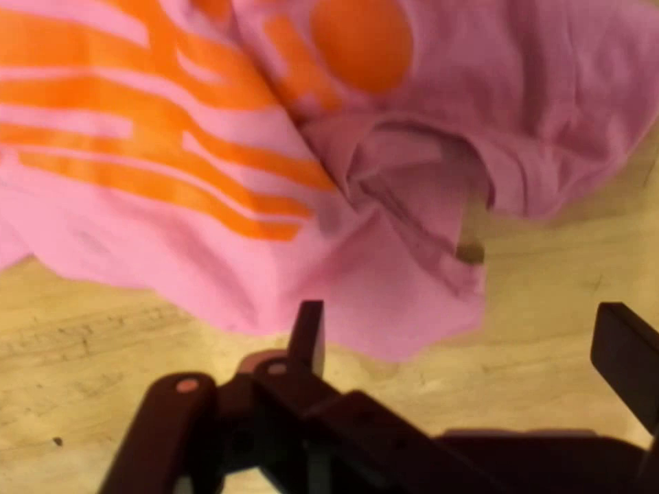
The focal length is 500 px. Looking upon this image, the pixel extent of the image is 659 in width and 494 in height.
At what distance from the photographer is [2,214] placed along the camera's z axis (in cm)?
22.2

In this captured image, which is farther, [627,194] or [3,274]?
[3,274]

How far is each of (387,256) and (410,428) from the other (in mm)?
135

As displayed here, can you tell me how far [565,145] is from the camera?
7.88 inches

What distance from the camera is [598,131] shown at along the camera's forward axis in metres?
0.196

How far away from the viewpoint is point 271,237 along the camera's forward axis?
20.9cm

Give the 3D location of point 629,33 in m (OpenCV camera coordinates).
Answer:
(0.107, -0.077, 0.173)

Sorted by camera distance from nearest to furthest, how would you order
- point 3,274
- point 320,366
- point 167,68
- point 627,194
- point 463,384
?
point 320,366
point 167,68
point 627,194
point 3,274
point 463,384

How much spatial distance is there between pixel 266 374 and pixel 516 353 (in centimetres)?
18.0

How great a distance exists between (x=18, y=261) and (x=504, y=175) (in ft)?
0.708

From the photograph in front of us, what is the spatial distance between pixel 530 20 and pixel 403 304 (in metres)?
0.127

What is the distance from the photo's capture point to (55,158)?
7.95 inches

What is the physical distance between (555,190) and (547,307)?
0.063 m

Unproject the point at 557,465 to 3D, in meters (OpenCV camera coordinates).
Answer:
(0.040, 0.038, 0.085)

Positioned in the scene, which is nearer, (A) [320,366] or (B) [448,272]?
(A) [320,366]

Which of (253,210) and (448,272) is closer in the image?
(253,210)

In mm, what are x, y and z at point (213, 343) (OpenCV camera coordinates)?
(-57, 48, 255)

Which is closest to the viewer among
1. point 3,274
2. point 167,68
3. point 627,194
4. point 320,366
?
point 320,366

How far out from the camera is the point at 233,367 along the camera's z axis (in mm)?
262

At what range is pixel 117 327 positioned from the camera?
25.2 centimetres

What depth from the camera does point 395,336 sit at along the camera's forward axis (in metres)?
0.240

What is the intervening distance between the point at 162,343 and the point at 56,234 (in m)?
0.071

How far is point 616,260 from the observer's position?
22.8 centimetres
